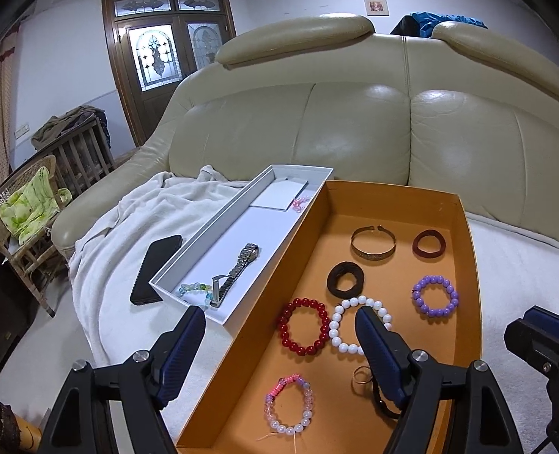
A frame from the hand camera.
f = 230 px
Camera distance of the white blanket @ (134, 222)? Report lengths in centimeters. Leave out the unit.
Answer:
44.6
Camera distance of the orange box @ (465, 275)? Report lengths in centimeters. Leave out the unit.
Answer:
18.7
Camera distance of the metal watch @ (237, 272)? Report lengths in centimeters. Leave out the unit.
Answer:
29.8
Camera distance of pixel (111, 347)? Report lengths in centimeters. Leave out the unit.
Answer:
26.2
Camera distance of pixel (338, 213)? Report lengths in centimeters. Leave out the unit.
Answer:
35.7
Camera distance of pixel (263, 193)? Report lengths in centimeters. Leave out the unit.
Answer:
45.3
